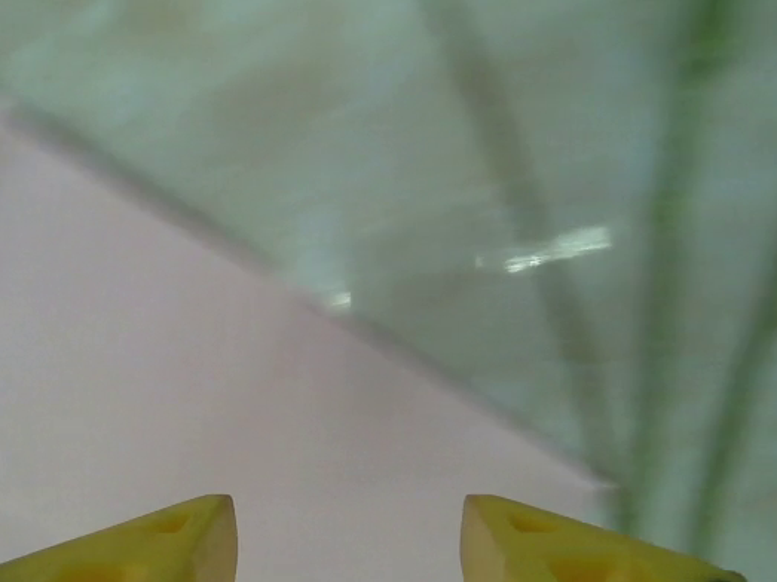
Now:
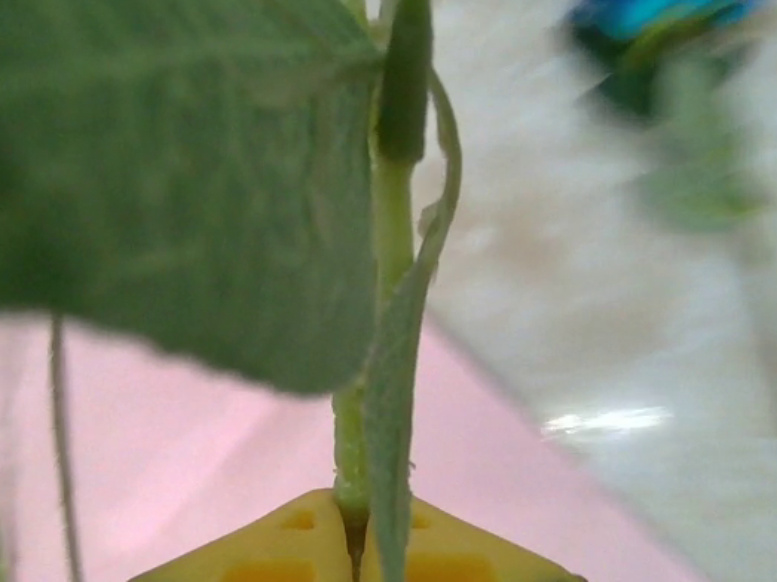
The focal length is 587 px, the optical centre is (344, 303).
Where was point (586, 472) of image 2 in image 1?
[292, 275]
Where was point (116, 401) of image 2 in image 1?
out of view
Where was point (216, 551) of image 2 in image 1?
on the gripper
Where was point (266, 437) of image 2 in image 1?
out of view
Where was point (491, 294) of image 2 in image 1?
[137, 79]
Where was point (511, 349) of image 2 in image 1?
[177, 144]
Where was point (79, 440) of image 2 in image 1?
out of view
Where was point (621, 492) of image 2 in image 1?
[337, 289]
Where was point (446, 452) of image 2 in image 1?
[134, 287]
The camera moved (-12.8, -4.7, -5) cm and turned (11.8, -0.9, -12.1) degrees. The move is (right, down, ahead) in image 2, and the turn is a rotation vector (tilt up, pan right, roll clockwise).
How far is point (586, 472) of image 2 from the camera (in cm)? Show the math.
In image 1: (292, 275)
Lens distortion: small
Without the rotation = (292, 275) rotated by (-11.8, 0.9, 12.1) degrees = (295, 386)
Shift in x = 295 - 586 = -291 px
Pixels from centre = 295 - 344 = -49 px
Depth = (focal length * move right - pixels from centre * move ahead) / shift = (587 * (-12.8) - (-49) * (-5)) / (-291) = (-7513.6 - 245) / (-291) = -7758.6 / (-291) = 26.7 cm
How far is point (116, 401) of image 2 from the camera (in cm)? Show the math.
In image 1: out of view, so can't triangulate
Depth ~ 30.7 cm
